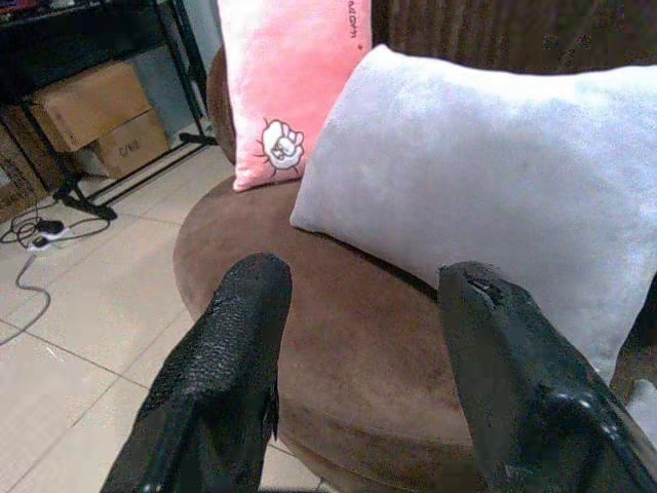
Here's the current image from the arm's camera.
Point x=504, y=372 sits 67 mm from the camera.
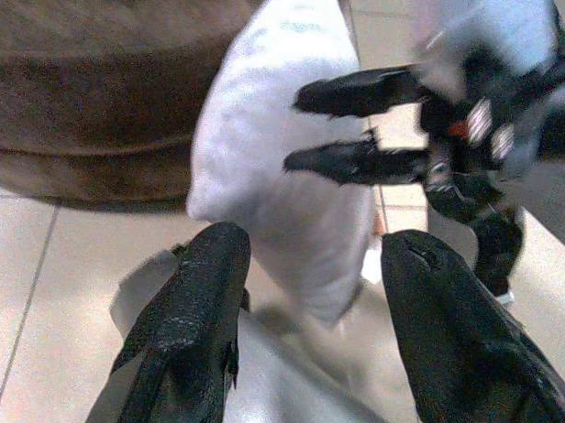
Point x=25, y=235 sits 596 mm from the camera.
